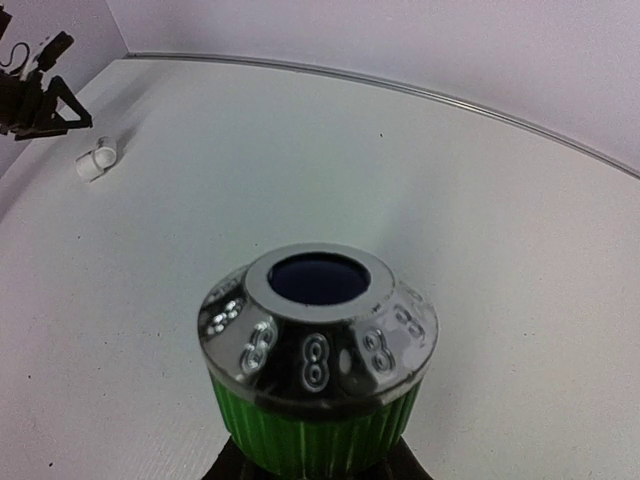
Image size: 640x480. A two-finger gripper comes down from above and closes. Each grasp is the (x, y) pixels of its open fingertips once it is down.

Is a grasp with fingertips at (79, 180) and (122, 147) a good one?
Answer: Yes

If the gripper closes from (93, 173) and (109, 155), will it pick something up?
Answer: No

